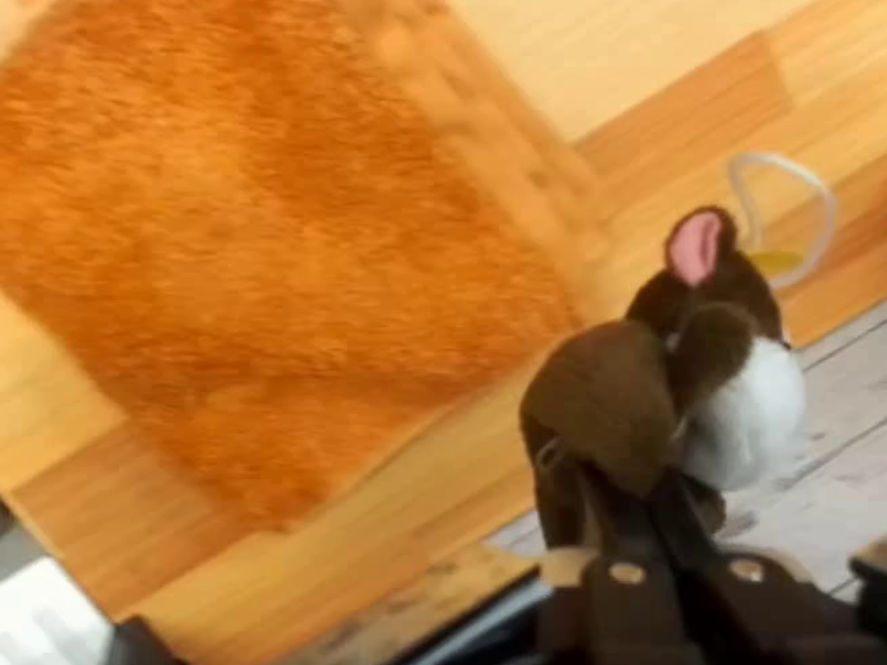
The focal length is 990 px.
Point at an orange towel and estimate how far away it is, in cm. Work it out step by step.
Position in the image: (190, 178)
Opposite edges: (49, 15), (412, 431)
Size in pixels = sqrt((412 - 49)^2 + (431 - 15)^2) = 552 px
Physical size: about 16.5 cm
Distance from the camera = focal length * physical size / size in pixels = 990 * 16.5 / 552 = 29.6 cm
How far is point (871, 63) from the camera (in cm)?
33.2
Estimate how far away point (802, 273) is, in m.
0.352
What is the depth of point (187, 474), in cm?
33.5
